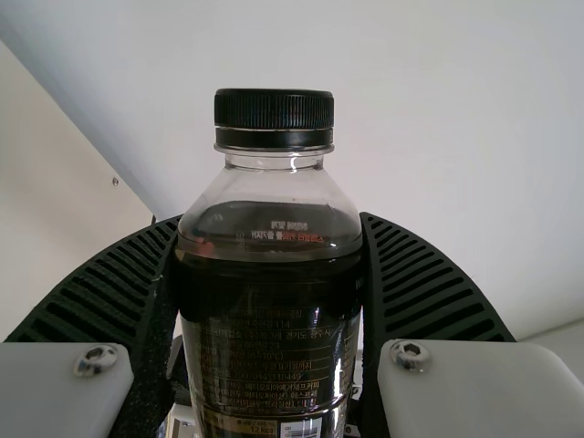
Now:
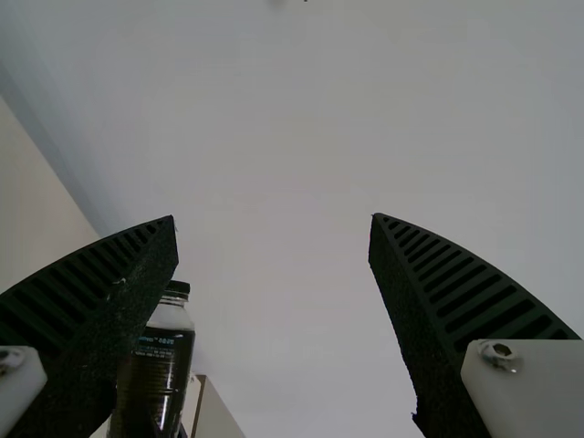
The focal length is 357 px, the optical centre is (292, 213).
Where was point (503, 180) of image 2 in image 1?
[535, 22]
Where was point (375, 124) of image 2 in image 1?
out of view
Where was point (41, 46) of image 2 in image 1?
out of view
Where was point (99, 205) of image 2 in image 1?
[47, 67]
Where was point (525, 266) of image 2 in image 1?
[536, 137]
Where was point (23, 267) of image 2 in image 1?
out of view
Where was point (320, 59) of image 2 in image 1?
out of view
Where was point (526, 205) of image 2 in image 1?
[555, 59]
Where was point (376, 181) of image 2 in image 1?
[379, 26]
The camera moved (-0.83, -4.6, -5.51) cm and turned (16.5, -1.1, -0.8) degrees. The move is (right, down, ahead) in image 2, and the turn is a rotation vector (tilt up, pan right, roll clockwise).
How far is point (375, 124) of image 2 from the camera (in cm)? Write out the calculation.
Match in image 1: out of view, so can't triangulate
Depth by eye ≈ 46.5 cm
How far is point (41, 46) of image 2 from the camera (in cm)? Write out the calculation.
Match in image 1: out of view, so can't triangulate
Depth by eye ≈ 41.5 cm
